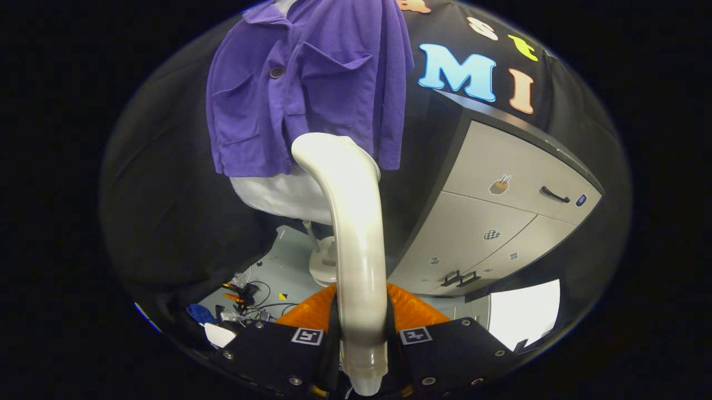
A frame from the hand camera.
the white mannequin torso at column 283, row 194 depth value (m):
0.325
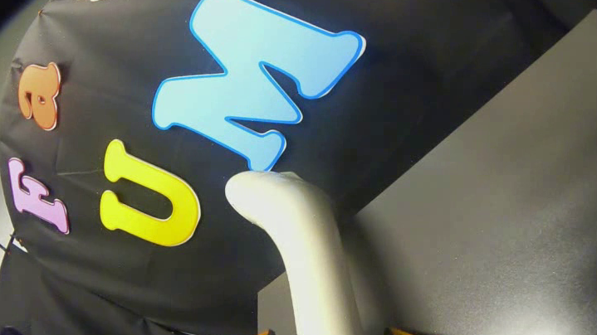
the smooth grey panel at column 558, row 191 depth value (m):
0.091
